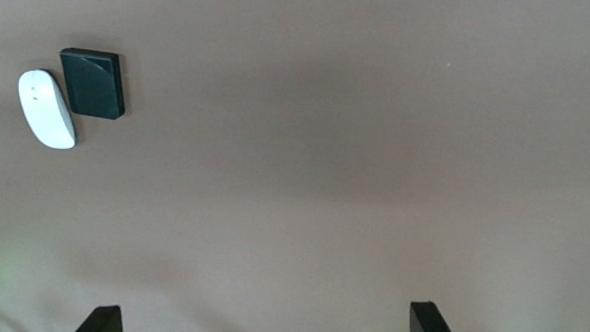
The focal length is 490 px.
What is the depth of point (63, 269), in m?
0.804
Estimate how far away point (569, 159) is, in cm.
50.2
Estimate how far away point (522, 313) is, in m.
0.604
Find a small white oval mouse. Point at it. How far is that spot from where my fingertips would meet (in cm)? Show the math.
Where the fingertips would meet: at (266, 312), depth ≈ 16.4 cm
Small white oval mouse: at (46, 110), depth ≈ 63.7 cm
Ahead = object depth − fingertip depth = 63.7 − 16.4 = 47.3 cm
Right of the fingertips ≈ -32.1 cm
Down from the fingertips ≈ -9.1 cm
Total distance = √(ahead² + right² + down²) = √(47.3² + (-32.1)² + (-9.1)²) = 57.9 cm
